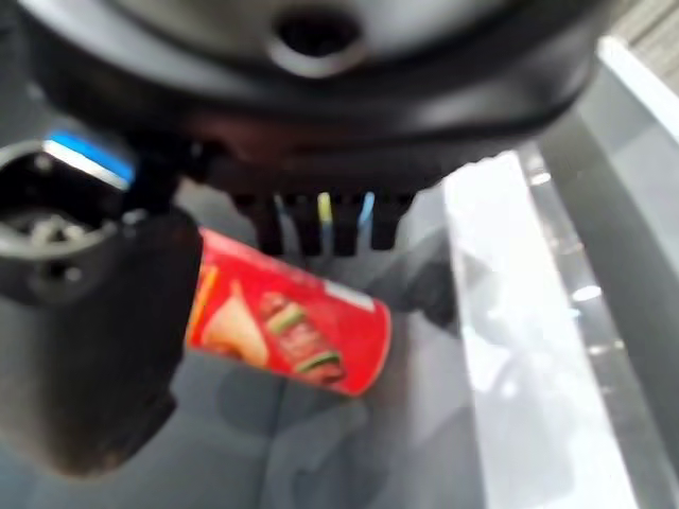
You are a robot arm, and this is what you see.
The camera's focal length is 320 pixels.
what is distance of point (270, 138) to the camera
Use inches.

approx. 2.0 inches

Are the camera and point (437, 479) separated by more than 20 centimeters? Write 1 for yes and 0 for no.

0

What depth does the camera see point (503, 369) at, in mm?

approx. 111 millimeters

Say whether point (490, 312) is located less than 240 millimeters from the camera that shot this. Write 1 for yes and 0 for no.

1

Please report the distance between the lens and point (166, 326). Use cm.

approx. 7.7 centimeters

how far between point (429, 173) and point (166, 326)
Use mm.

approx. 70 millimeters

